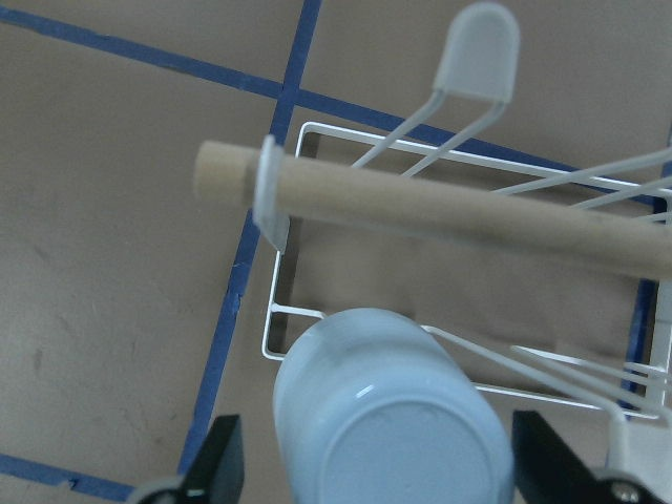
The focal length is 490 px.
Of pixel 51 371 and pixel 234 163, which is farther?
pixel 51 371

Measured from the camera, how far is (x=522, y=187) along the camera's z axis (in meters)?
0.29

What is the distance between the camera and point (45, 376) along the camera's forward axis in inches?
10.41

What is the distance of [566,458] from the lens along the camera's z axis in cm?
11.8

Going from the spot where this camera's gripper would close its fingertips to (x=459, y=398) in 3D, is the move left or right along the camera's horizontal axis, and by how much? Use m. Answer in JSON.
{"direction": "right", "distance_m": 0.018}

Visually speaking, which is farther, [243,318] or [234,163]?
[243,318]

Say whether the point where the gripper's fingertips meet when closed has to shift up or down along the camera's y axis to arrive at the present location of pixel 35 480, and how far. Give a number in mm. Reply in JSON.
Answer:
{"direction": "down", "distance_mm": 65}

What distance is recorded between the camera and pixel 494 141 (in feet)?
0.95

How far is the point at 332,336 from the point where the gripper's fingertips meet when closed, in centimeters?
3.3

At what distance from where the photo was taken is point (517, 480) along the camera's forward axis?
0.472 ft

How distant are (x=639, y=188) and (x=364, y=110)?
0.17 metres

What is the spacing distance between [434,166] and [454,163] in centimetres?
1.2

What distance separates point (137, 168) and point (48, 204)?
0.170 feet

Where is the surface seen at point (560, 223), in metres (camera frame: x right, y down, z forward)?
(0.049, -0.006, 0.107)

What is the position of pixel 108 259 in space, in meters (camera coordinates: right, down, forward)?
(-0.127, 0.004, 0.270)

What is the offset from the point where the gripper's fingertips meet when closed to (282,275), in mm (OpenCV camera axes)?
(-43, -44, 115)

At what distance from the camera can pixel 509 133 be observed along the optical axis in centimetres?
29.1

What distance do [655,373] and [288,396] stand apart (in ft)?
0.78

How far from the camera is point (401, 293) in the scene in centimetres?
27.9

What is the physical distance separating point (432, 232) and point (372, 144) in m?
0.18

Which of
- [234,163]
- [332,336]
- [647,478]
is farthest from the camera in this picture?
[332,336]

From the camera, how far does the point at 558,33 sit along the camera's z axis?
298 mm

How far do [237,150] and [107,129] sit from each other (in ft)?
0.68

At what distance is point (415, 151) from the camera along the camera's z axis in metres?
0.28

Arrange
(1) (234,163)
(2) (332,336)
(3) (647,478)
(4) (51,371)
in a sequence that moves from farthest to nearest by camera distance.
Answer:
1. (4) (51,371)
2. (2) (332,336)
3. (3) (647,478)
4. (1) (234,163)

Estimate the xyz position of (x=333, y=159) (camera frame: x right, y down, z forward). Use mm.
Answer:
(-3, -53, 280)

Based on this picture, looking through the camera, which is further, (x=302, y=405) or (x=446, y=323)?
(x=446, y=323)
